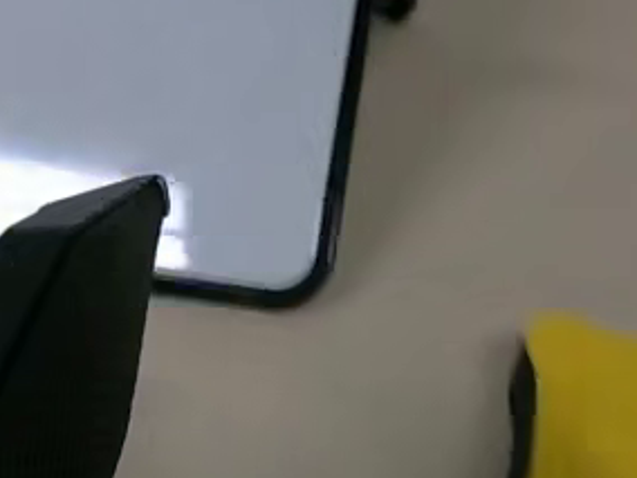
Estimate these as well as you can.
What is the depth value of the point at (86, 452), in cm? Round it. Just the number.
8
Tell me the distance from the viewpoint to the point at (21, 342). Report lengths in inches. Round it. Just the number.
3
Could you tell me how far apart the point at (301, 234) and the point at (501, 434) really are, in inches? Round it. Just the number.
3
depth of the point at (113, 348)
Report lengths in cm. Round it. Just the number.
9
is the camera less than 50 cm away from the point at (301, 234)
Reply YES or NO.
YES
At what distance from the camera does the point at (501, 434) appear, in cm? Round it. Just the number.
23
